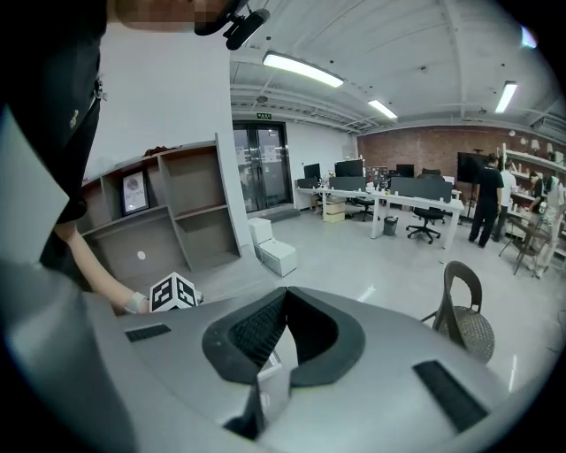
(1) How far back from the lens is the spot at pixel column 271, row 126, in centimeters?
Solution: That's 323.7 centimeters.
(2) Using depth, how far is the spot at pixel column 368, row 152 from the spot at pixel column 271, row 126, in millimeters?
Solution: Roughly 3580 millimeters in a straight line.
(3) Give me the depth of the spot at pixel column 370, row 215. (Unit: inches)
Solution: Approximately 123.2 inches.
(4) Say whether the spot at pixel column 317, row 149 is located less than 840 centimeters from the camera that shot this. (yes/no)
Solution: yes
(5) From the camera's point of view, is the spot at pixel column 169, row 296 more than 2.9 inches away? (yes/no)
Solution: yes
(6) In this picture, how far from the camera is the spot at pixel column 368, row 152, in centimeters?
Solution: Roughly 419.5 centimeters from the viewpoint.
